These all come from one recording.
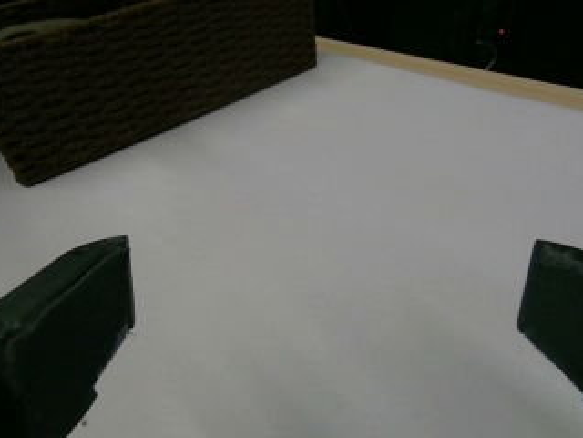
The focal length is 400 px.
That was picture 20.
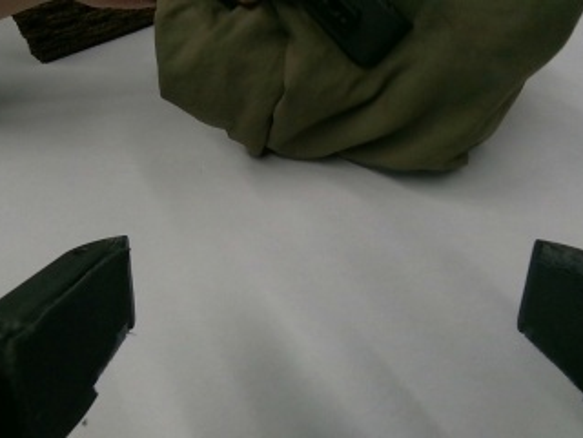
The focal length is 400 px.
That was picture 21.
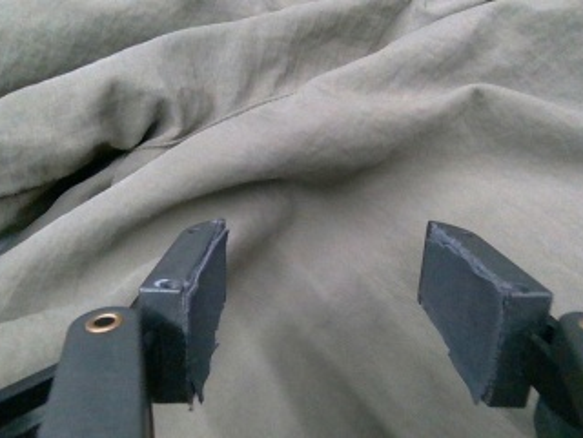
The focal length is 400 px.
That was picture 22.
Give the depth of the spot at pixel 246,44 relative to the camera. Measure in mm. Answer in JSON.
{"result_mm": 193}
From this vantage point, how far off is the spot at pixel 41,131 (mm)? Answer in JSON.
{"result_mm": 169}
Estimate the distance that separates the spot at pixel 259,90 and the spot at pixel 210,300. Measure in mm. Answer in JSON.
{"result_mm": 135}
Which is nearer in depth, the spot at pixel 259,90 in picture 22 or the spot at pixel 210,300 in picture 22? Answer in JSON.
{"result": "spot at pixel 210,300 in picture 22"}
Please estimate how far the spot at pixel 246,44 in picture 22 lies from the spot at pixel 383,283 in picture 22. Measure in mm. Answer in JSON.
{"result_mm": 133}
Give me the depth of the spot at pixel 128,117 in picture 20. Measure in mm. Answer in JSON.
{"result_mm": 400}
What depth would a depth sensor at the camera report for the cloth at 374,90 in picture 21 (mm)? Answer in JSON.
{"result_mm": 169}
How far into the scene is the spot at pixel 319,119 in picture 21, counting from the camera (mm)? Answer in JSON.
{"result_mm": 186}
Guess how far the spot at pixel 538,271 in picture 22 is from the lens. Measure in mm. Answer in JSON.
{"result_mm": 118}
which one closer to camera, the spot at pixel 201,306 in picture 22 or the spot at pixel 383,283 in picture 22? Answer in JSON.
{"result": "spot at pixel 201,306 in picture 22"}
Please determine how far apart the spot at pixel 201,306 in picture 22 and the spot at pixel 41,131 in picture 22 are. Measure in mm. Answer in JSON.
{"result_mm": 141}
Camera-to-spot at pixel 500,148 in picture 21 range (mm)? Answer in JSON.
{"result_mm": 203}
